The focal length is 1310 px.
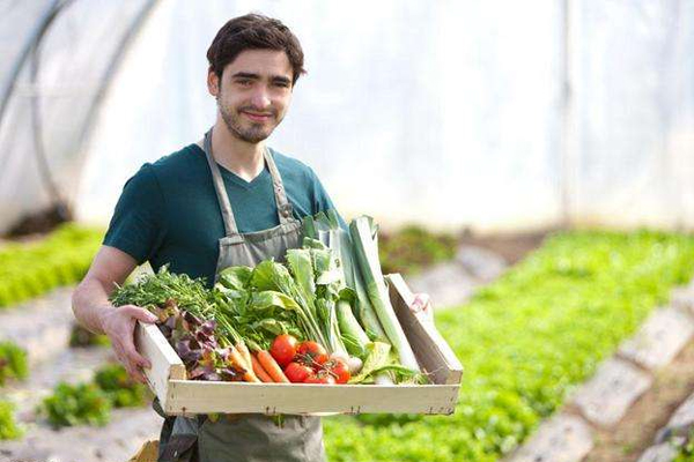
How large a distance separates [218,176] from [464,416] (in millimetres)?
4026

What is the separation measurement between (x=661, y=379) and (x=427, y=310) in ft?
18.2

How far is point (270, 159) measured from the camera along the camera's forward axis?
4.32 metres

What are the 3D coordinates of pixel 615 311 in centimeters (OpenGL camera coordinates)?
(212, -63, -1032)

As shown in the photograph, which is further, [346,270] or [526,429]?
[526,429]

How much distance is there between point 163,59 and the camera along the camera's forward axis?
1398cm

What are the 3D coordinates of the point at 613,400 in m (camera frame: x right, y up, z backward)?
(1.80, -1.14, -8.84)

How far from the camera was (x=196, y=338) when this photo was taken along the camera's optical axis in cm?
370

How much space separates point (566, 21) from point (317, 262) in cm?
1010

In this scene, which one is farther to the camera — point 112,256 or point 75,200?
point 75,200

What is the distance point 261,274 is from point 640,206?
412 inches

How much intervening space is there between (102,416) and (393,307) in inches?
157

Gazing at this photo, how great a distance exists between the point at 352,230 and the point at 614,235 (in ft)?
30.7

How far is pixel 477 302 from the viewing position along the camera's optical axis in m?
11.2

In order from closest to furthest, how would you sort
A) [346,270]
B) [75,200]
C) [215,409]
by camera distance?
[215,409], [346,270], [75,200]

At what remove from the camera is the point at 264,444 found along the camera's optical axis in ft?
13.1

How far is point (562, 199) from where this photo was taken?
46.8ft

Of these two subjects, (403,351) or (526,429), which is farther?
(526,429)

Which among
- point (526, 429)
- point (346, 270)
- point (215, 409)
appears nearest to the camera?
point (215, 409)

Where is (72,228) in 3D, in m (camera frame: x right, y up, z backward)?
(-2.86, 0.03, -13.64)

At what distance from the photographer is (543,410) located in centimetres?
838

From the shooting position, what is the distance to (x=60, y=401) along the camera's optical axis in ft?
26.1

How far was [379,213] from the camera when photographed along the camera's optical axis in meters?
14.5
